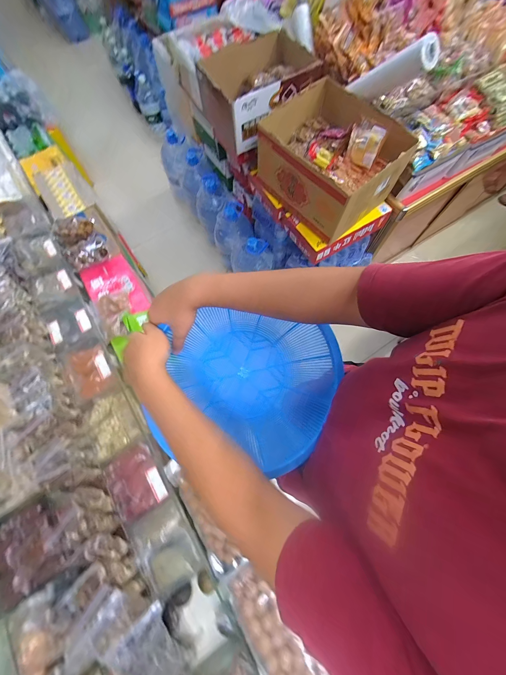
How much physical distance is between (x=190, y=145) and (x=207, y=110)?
806 millimetres

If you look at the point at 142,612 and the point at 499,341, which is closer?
the point at 499,341

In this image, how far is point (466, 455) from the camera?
0.189 m

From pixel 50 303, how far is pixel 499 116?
194.7cm

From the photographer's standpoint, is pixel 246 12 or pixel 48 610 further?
pixel 246 12

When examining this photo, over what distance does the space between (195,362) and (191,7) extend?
2730 mm

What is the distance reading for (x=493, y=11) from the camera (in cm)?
98.3

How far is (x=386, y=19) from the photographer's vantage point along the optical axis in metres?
1.054

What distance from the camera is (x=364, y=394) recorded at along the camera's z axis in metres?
0.334

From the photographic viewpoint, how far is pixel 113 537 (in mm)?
700

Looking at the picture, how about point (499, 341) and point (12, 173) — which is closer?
point (499, 341)

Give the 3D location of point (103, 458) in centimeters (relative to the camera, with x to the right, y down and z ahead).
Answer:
(-48.5, 39.0, 82.6)

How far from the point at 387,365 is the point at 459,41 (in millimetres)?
1534

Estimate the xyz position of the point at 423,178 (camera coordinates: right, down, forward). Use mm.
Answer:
(708, -659, 1058)

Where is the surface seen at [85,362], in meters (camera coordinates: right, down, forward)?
(-0.598, 0.088, 0.913)

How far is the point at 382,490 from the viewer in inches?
9.01

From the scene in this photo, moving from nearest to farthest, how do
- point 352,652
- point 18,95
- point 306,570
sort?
point 352,652
point 306,570
point 18,95

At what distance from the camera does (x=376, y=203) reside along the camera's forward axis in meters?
1.034

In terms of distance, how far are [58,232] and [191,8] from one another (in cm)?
207.0

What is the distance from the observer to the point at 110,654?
579mm

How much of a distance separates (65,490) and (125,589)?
28.8cm

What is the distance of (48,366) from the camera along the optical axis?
84.0 centimetres

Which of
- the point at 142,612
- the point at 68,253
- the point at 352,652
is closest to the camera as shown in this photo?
the point at 352,652
